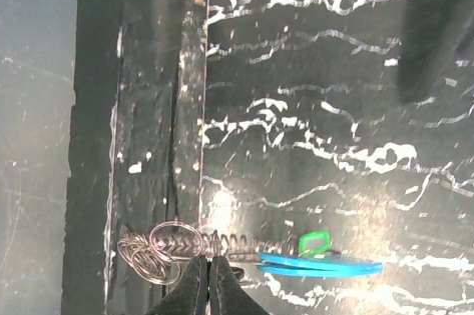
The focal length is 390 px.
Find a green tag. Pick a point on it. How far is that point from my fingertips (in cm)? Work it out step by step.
Where the fingertips would meet: at (210, 266), depth ≈ 14.9 cm
Green tag: at (315, 244), depth ≈ 37.3 cm
Forward = object depth − fingertip depth = 37.3 − 14.9 = 22.4 cm
Right of the fingertips ≈ 9.7 cm
Down from the fingertips ≈ 0.9 cm
Distance = √(forward² + right² + down²) = √(22.4² + 9.7² + 0.9²) = 24.4 cm
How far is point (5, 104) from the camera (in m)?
0.46
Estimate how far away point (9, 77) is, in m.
0.46
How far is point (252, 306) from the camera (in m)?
0.09
